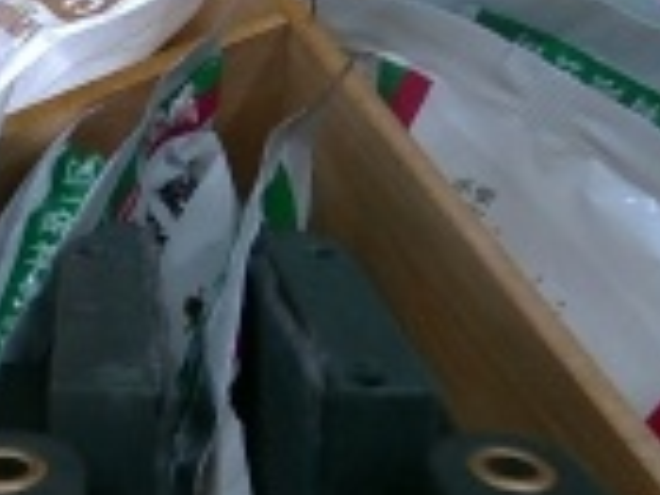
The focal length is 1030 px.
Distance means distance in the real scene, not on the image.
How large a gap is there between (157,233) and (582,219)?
50mm

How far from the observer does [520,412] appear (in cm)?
11.7

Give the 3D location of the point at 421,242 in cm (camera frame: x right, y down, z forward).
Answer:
(1.0, -0.1, 12.2)

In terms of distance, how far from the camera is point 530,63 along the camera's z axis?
12.6 cm

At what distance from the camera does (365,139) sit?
0.408 ft

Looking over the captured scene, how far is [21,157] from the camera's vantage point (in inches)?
4.66

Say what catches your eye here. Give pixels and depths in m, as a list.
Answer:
- wooden divider (54, 110): 0.118 m
- green-and-white foil sachet (181, 181): 0.126 m

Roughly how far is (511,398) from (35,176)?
0.059m

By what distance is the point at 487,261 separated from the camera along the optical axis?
0.113 meters

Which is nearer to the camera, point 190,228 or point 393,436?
point 393,436

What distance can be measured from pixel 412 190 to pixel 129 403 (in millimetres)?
57

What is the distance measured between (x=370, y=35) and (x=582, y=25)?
25 mm

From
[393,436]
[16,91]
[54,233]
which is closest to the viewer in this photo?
[393,436]

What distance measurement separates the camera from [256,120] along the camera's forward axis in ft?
0.447

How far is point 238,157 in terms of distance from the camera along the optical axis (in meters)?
0.133

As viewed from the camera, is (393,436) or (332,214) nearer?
(393,436)

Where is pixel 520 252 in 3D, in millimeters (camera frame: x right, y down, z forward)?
(23, 1, 137)

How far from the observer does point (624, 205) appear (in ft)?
0.416
